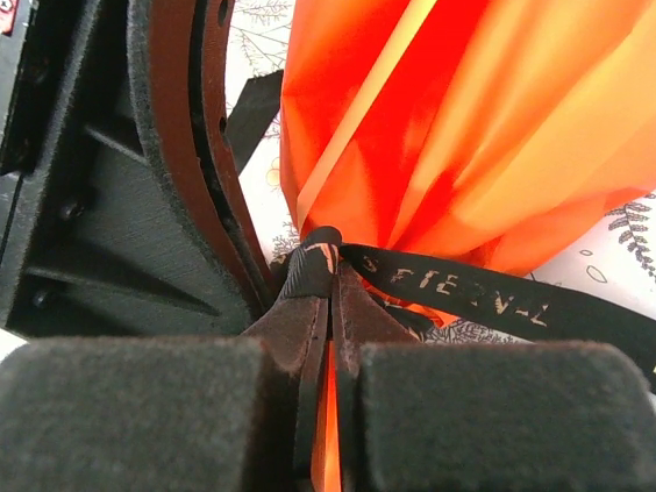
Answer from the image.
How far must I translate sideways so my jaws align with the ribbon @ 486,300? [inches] I'd say 2.1 in right.
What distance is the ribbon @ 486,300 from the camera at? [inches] It's 6.3 in away.
